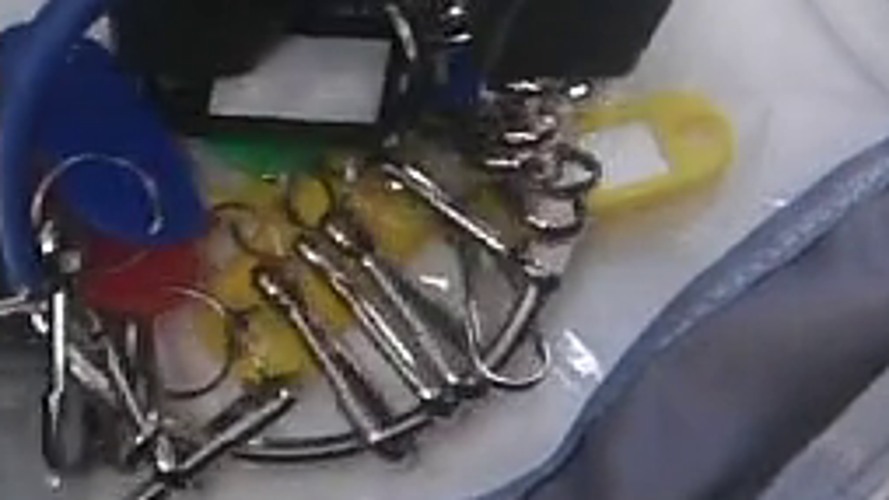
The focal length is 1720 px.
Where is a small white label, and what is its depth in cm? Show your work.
Position in the image: (316, 82)
Edge pixels: (244, 76), (384, 84)
Span in pixels = √((384 - 244)² + (84 - 76)²) = 140 px
Physical span ≈ 2.2 cm
Distance from the camera = focal length × physical span / span in pixels = 1720 × 2.2 / 140 = 27.0 cm
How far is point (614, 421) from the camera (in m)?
0.20
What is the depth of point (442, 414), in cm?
28.3
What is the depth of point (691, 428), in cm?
20.6
